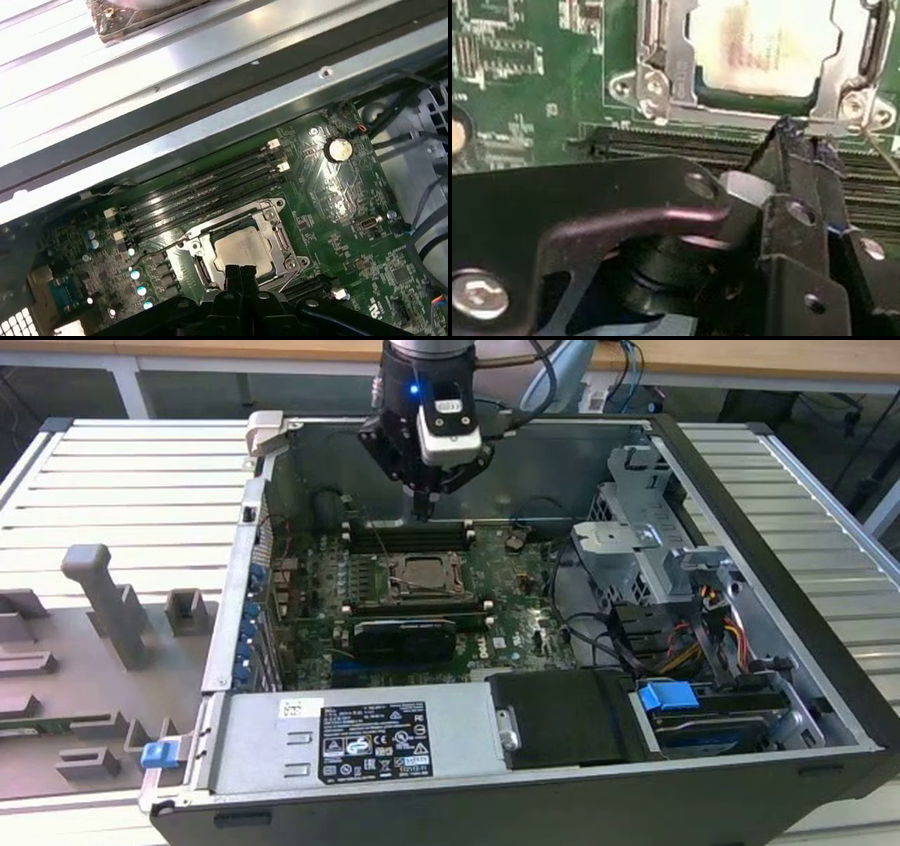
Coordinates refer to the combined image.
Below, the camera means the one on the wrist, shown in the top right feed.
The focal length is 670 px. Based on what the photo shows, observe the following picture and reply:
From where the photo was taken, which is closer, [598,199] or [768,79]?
[598,199]

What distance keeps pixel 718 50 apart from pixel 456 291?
164 mm

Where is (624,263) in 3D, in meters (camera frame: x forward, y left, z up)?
(0.108, 0.008, -0.015)

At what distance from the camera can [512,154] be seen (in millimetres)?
259

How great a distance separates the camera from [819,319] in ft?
0.282

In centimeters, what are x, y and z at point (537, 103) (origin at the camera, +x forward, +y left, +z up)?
(24.7, 4.9, 2.3)

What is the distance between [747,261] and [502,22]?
15.7 cm

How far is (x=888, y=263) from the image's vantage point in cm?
11.9

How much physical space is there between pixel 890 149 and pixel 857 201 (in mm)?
24

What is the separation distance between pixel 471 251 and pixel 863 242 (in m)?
0.075

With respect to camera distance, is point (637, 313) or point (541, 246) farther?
point (637, 313)

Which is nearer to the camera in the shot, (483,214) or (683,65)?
(483,214)

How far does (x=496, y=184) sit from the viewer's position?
9.0 centimetres

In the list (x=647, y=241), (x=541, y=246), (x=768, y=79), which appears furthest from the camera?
(x=768, y=79)

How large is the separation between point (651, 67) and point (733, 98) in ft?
0.099

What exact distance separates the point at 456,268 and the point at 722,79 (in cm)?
16.3

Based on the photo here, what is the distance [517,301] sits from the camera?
2.87 inches

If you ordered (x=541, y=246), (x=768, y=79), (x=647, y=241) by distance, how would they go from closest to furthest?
(x=541, y=246) < (x=647, y=241) < (x=768, y=79)

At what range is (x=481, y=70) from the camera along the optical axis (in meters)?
0.244

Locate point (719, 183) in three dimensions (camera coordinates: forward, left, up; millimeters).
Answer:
(116, -8, -3)

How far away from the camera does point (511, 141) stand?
25.6 cm

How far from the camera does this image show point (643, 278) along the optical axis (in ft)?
0.354

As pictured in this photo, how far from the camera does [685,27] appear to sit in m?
0.220
